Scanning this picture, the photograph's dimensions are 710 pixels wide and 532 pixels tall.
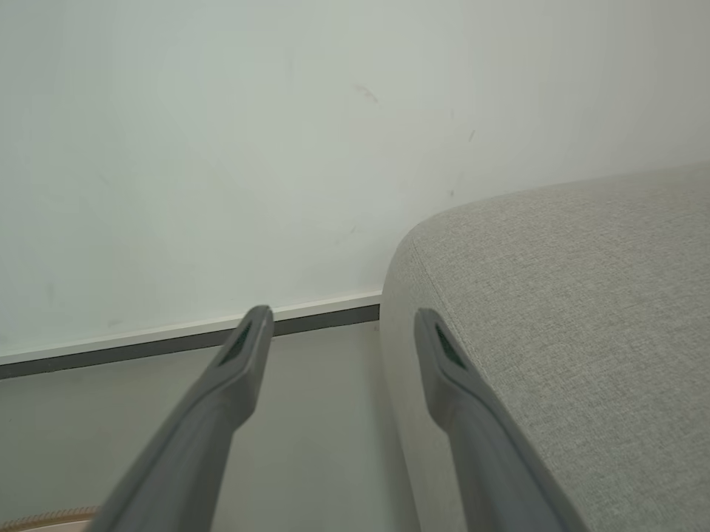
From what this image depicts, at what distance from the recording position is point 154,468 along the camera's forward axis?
58 millimetres

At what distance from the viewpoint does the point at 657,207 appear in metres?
0.291

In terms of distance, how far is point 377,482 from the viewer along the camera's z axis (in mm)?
479

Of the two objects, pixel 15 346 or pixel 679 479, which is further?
pixel 15 346

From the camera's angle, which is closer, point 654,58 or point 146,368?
point 654,58

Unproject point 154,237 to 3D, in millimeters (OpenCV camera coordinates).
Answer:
(-347, -50, 622)

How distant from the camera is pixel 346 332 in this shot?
74.6 centimetres

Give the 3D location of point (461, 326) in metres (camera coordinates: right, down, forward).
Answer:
(0.075, 0.043, 0.258)

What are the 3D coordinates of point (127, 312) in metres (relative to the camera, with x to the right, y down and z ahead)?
(-0.449, 0.092, 0.693)

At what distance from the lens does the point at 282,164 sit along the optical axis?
58.4 centimetres

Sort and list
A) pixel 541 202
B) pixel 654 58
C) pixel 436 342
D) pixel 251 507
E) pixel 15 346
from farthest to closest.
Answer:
pixel 15 346 → pixel 654 58 → pixel 251 507 → pixel 541 202 → pixel 436 342

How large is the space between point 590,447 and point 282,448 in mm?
481

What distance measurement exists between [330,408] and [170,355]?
388 mm

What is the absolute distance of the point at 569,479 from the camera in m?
0.156

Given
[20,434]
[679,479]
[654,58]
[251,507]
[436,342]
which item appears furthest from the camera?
[20,434]

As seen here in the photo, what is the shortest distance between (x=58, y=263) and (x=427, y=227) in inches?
25.82

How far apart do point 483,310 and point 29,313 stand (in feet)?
2.759

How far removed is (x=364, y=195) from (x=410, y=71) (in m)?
0.192

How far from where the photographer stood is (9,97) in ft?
1.623

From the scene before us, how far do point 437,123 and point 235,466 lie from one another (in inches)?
24.00

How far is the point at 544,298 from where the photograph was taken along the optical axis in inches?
9.40

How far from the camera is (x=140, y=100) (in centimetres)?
51.7

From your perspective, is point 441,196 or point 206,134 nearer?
point 206,134
